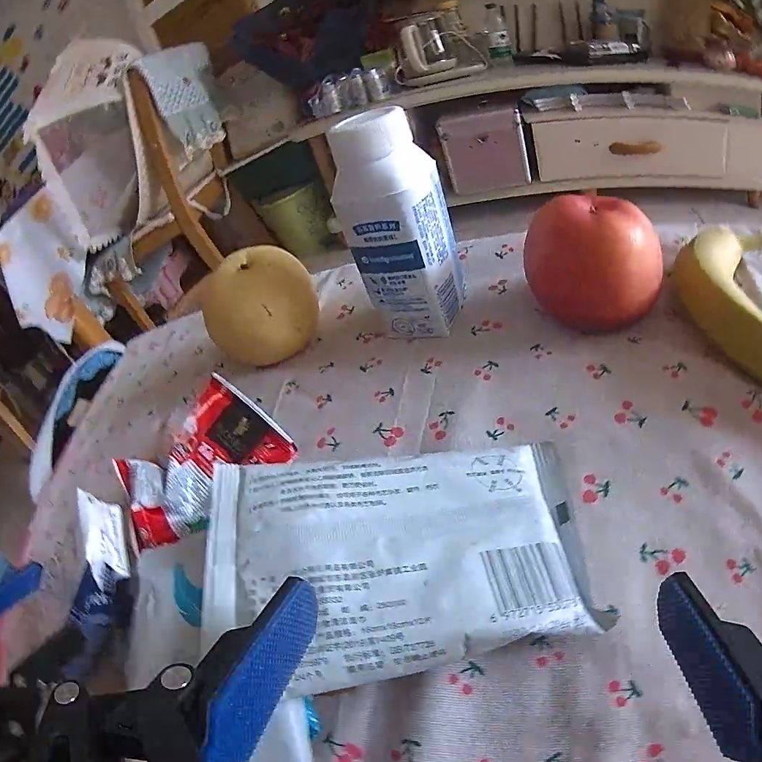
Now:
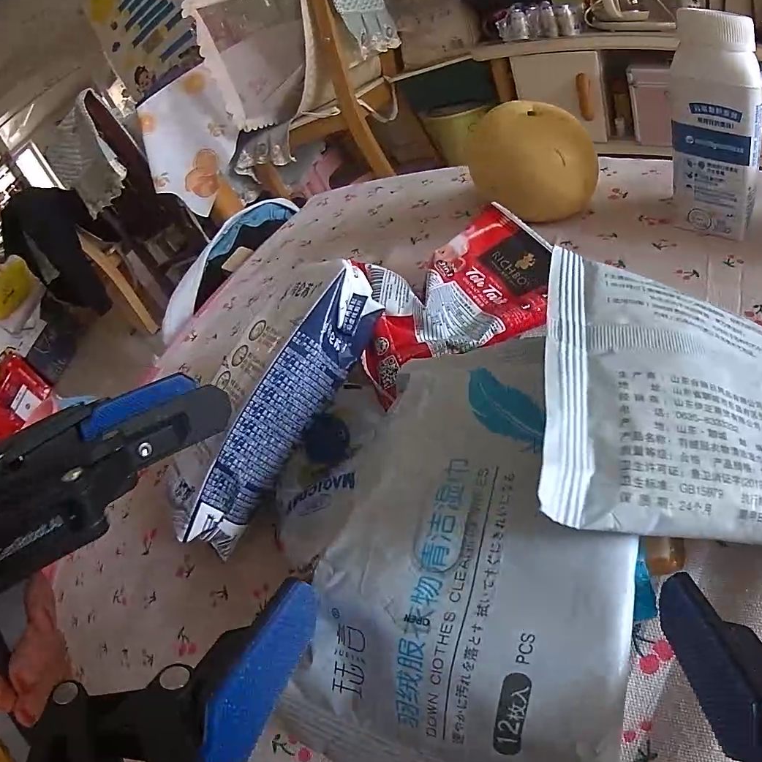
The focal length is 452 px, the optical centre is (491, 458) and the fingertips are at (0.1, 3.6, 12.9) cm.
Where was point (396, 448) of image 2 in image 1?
[142, 641]
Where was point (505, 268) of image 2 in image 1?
[227, 438]
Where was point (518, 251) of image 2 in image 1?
[235, 418]
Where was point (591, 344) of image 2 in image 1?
[236, 558]
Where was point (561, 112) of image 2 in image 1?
[268, 259]
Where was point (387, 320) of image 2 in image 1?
[144, 512]
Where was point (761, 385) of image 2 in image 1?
[379, 539]
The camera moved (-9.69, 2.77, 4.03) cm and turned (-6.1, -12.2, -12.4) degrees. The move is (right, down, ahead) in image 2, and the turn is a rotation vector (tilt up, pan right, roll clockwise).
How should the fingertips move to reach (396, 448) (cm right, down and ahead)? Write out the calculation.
Same point in image 1: (142, 641)
Lens distortion: too large to triangulate
Estimated depth ≈ 13.0 cm
Right of the camera = (x - centre x) × depth / focal length = (396 - 491) × 13.0 / 452 = -2.7 cm
Down from the camera = (y - centre y) × depth / focal length = (448 - 458) × 13.0 / 452 = -0.3 cm
Offset = (right, down, depth) - fingertips = (-2.7, -0.3, 13.0) - (0.1, 3.6, 12.9) = (-2.8, -3.9, 0.1) cm
Between the fingers? no
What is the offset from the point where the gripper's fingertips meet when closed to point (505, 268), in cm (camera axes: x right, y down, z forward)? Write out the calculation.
Same point in image 1: (227, 438)
Lens distortion: too large to triangulate
Estimated depth ≈ 21.1 cm
Right of the camera ≈ 0.7 cm
Down from the camera ≈ -9.4 cm
Offset = (right, down, depth) - fingertips = (0.7, -9.4, 21.1) - (0.1, 3.6, 12.9) = (0.6, -13.0, 8.2) cm
Between the fingers? no
